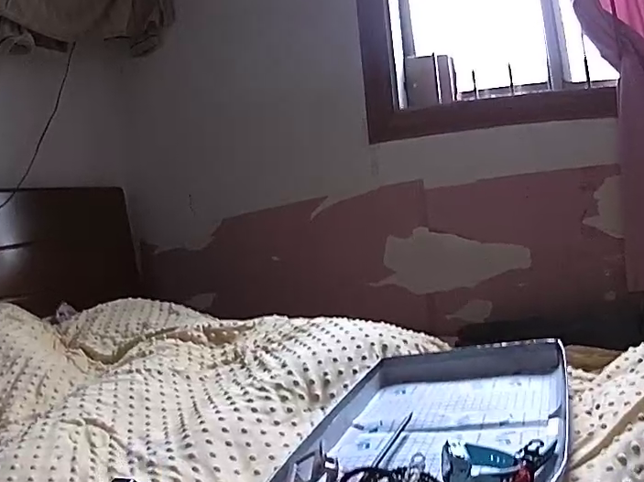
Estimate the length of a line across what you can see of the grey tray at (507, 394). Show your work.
True size ~ 26.6 cm
Opposite edges: (306, 437), (568, 432)
Apparent size = sqrt((568 - 306)**2 + (437 - 432)**2) = 262 px
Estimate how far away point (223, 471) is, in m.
0.524
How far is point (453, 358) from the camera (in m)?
0.741
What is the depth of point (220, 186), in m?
1.630
